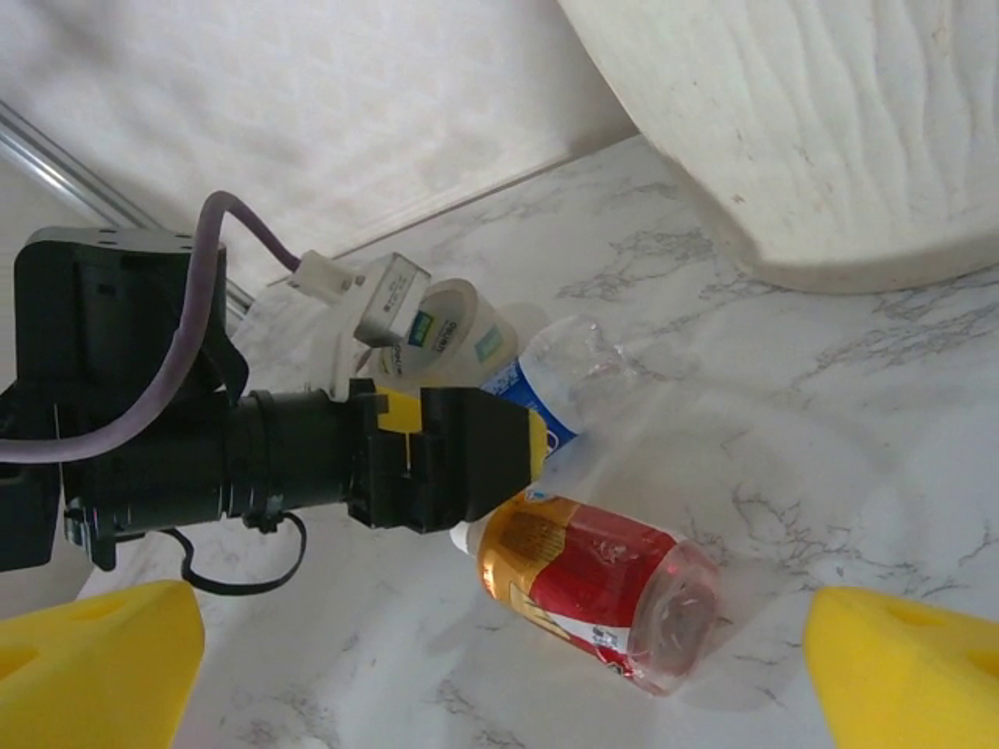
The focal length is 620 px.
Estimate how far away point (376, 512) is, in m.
0.26
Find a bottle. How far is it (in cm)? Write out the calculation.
Position in the image: (615, 585)
Edges: (552, 632), (621, 517)
Apparent span = sqrt((621 - 552)^2 + (632 - 517)^2) = 134 px
Actual span: about 5.4 cm
Depth = focal length * actual span / apparent span = 620 * 5.4 / 134 = 25.0 cm
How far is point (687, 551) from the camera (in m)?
0.24
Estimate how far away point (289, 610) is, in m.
0.43
